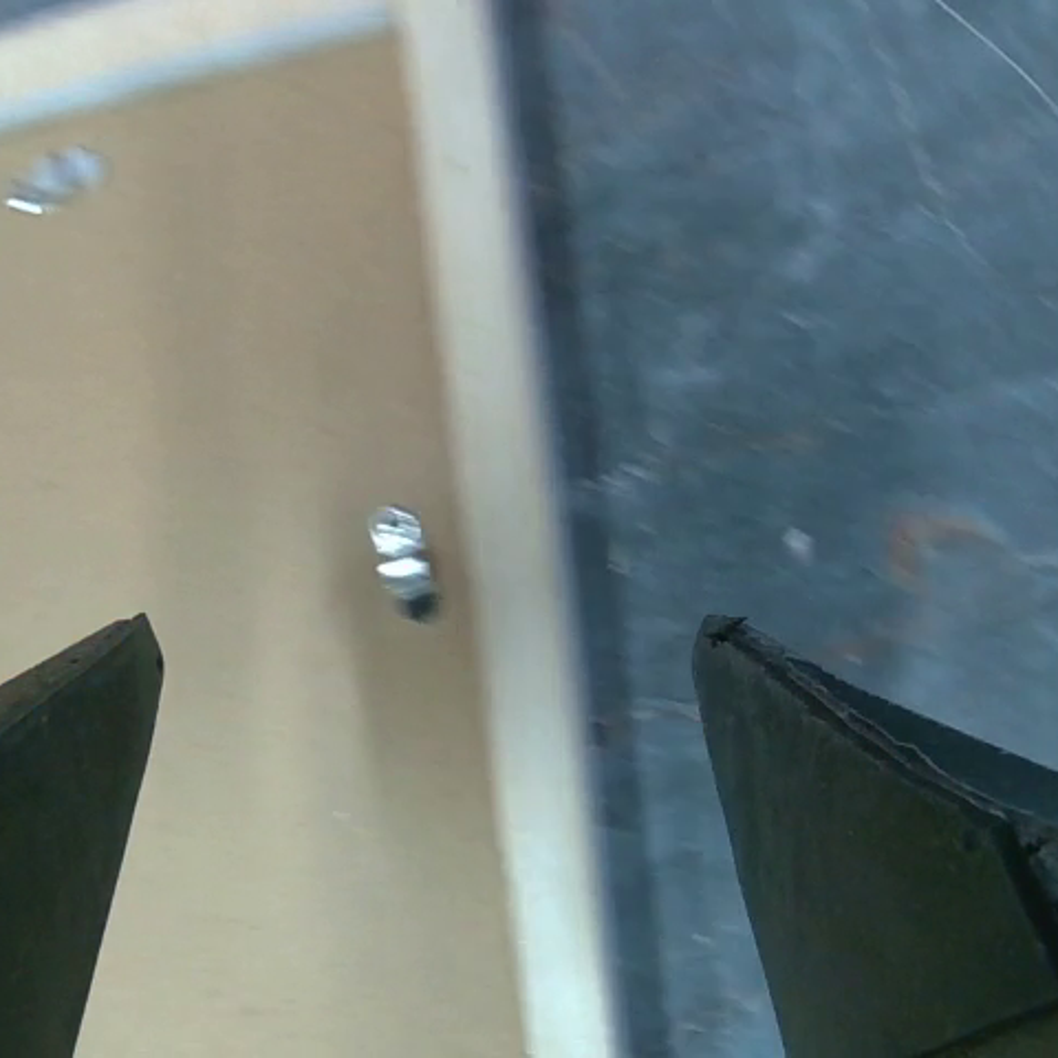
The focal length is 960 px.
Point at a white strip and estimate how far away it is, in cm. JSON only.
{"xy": [474, 241], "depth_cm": 18.9}
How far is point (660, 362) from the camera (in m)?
0.18
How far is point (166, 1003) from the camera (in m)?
0.21
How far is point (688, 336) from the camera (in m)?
0.18
